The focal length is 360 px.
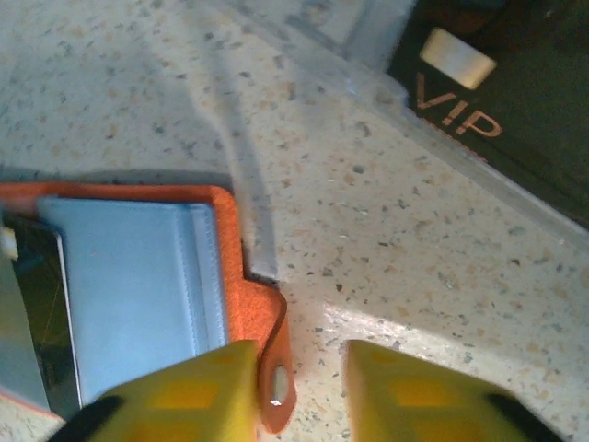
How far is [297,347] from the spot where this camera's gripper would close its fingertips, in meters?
0.03

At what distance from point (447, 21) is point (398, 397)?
0.08 metres

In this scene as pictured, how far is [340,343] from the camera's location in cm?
11.3

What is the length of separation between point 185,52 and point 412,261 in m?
0.09

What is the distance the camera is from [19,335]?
0.467 ft

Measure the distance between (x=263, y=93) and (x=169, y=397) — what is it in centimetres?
7.8

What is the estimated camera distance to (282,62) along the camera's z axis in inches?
3.79

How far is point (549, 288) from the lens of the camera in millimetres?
91

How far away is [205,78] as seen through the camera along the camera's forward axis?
0.10 metres

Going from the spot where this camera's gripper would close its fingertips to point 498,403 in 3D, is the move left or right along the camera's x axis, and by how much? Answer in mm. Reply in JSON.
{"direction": "right", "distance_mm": 33}

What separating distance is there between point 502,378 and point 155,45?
0.14 meters

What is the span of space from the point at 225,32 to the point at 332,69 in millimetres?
32

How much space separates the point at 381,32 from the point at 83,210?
103mm

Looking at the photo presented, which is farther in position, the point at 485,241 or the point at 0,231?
the point at 0,231

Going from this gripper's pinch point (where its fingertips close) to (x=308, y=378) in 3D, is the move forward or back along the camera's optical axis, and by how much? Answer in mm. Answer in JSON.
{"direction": "forward", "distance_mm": 26}

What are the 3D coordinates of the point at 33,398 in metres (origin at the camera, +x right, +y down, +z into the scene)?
(-0.111, 0.074, 0.151)

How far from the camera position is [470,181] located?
0.09 meters

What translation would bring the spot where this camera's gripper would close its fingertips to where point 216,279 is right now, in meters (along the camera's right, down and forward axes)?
(-0.025, -0.018, 0.016)

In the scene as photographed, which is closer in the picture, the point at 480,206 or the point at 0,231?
the point at 480,206

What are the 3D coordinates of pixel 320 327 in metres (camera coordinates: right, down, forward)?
(0.008, 0.032, 0.113)

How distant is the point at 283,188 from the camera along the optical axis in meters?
0.10

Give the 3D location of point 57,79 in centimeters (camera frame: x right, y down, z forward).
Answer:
(-8.0, -4.9, 11.9)

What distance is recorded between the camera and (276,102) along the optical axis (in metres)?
0.10

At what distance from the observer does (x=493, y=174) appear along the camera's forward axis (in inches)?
3.46

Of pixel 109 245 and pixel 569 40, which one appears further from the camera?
pixel 109 245

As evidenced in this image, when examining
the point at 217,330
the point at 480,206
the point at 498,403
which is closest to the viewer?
the point at 498,403

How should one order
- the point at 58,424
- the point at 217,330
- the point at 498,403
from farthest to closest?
1. the point at 58,424
2. the point at 217,330
3. the point at 498,403
